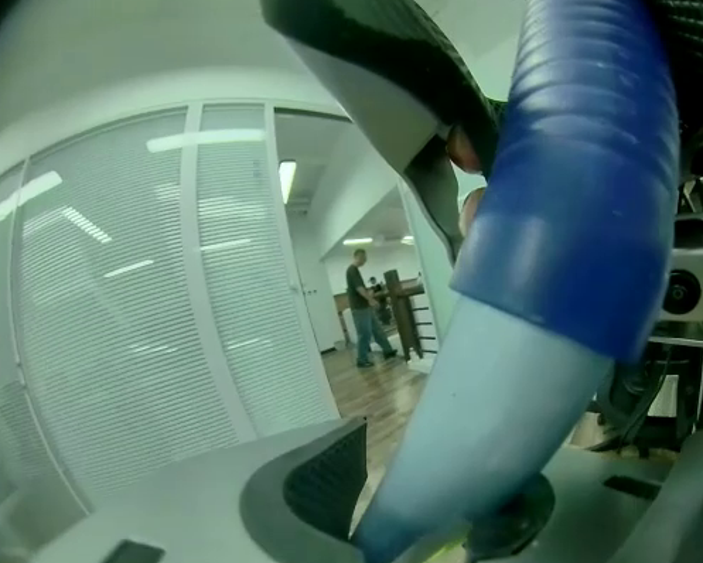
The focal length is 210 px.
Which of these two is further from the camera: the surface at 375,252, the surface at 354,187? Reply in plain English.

The surface at 375,252 is farther.

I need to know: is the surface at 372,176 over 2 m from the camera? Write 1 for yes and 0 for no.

1

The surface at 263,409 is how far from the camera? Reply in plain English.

Close to 0.99 m.

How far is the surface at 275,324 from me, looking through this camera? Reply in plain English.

The surface at 275,324 sits about 1.10 m away.

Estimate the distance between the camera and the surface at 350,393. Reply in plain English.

Its depth is about 2.45 m.

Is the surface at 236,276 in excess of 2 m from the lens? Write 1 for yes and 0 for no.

0

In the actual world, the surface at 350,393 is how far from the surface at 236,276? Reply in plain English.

Looks like 2.06 m.

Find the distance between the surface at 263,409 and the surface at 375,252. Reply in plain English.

Straight line: 4.41 m.

